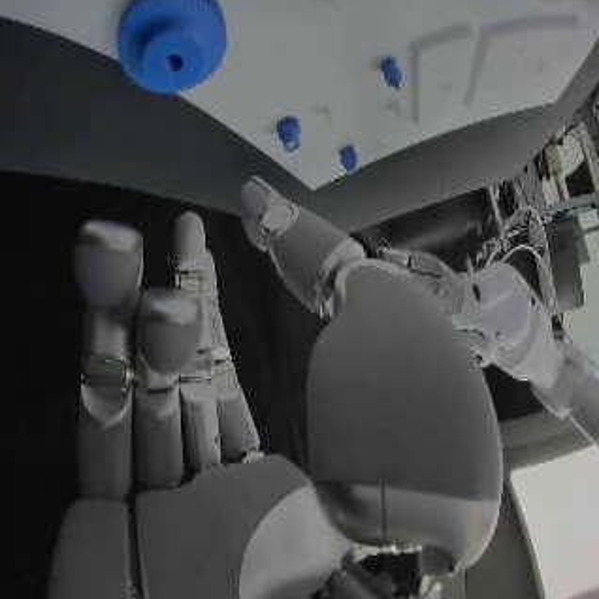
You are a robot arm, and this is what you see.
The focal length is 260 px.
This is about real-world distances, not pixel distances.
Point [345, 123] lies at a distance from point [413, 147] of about 15.7 centimetres.
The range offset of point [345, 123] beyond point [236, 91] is 7.7 centimetres.
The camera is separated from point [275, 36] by 12.9 centimetres.
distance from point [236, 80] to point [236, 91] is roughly 1.0 centimetres
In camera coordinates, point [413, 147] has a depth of 33.5 centimetres.
